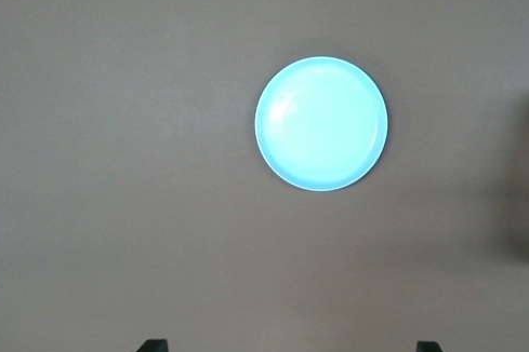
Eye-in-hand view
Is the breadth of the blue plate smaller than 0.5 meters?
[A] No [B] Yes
[B] Yes
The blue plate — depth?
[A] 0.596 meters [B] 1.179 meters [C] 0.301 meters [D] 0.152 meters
[A] 0.596 meters
